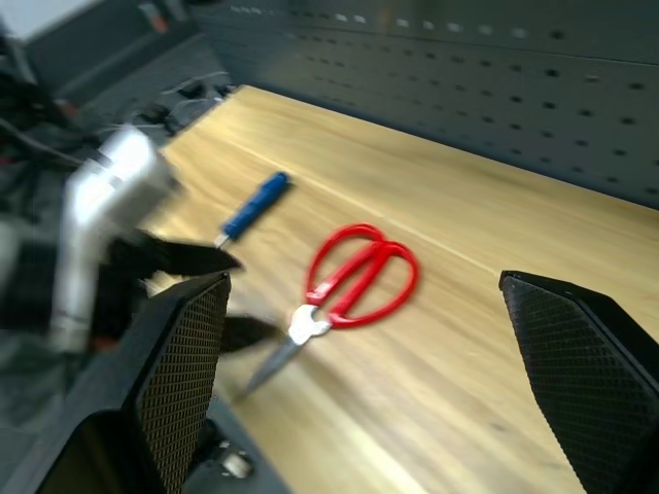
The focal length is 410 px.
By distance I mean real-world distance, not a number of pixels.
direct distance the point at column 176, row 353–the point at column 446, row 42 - 31.1 centimeters.
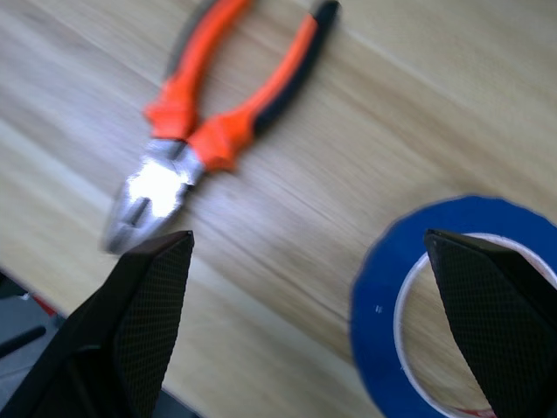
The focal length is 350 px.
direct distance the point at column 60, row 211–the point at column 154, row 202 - 4.7 centimeters.
